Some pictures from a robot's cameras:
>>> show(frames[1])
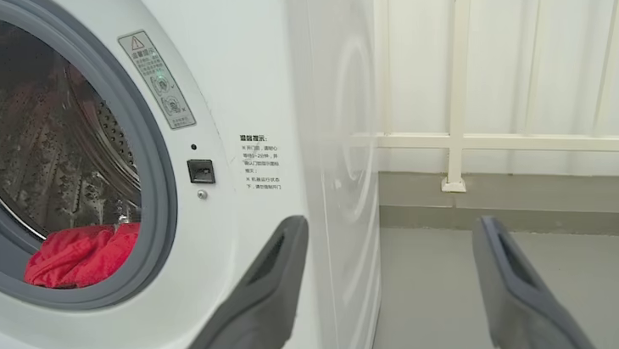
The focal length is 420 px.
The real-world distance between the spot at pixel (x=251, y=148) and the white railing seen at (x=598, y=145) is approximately 119 cm.
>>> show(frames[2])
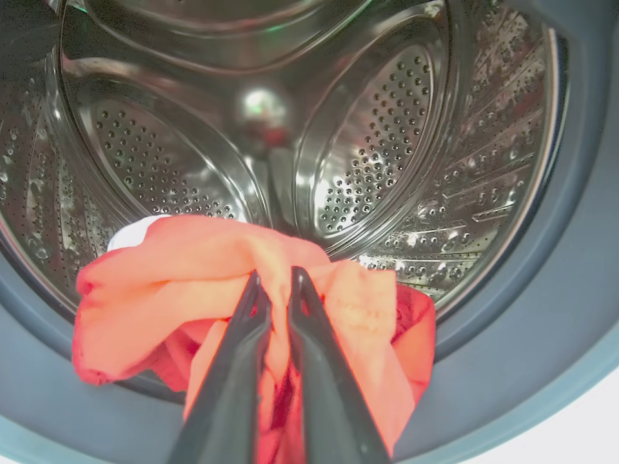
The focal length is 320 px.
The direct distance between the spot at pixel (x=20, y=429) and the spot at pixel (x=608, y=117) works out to 29 cm.
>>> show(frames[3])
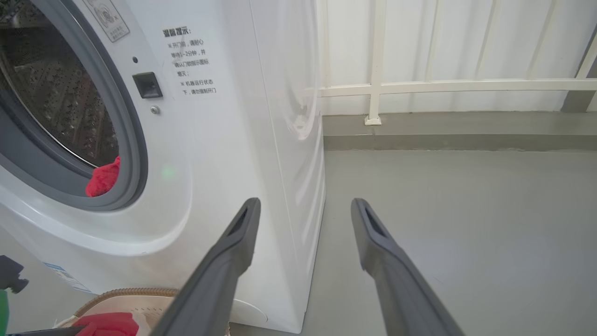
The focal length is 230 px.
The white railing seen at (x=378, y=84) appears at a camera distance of 102 cm.
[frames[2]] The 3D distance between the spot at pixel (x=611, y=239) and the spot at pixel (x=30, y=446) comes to 28 cm.
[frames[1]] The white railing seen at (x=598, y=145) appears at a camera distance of 112 cm.
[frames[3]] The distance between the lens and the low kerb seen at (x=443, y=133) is 96 cm.
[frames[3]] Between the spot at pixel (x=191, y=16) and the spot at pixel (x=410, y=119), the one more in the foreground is the spot at pixel (x=191, y=16).
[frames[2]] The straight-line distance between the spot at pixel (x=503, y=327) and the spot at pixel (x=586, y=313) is 3 cm.
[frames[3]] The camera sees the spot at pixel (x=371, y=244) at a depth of 8 cm.
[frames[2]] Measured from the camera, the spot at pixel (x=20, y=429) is 13 cm away.
